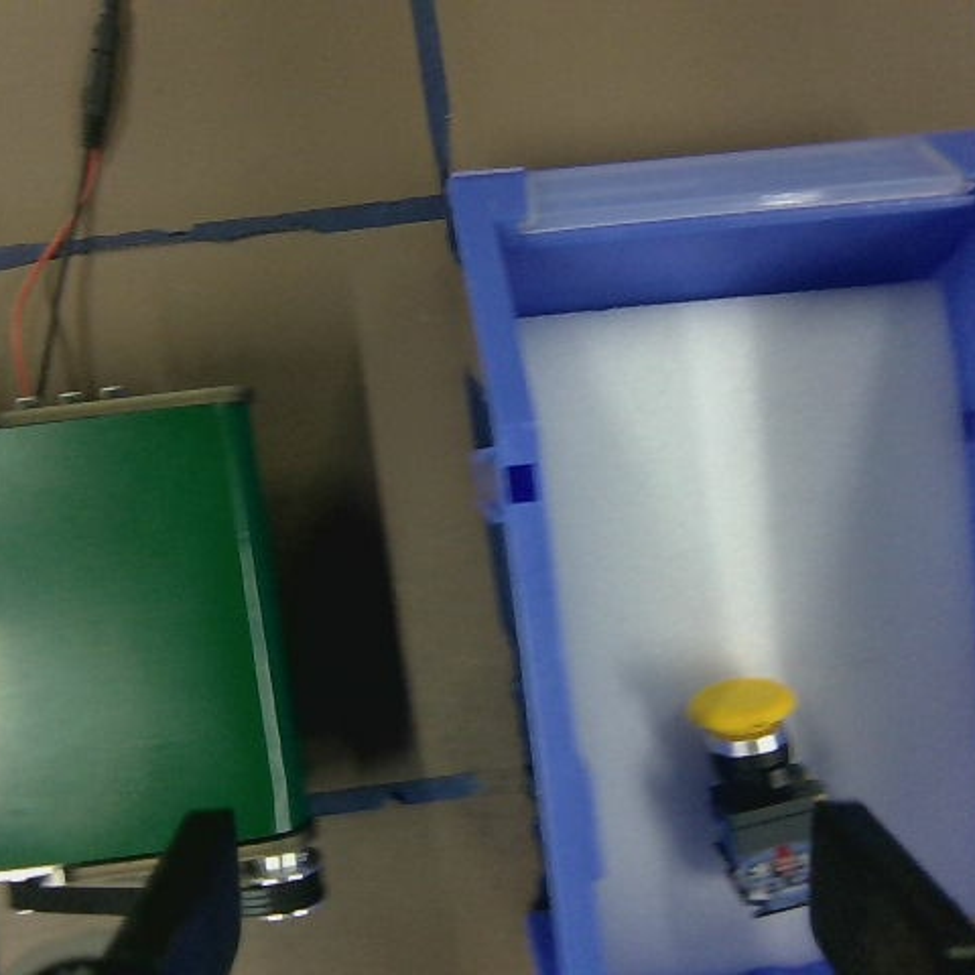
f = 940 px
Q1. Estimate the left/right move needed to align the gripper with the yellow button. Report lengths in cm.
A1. right: 9.5

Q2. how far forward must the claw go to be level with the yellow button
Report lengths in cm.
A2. 18.4

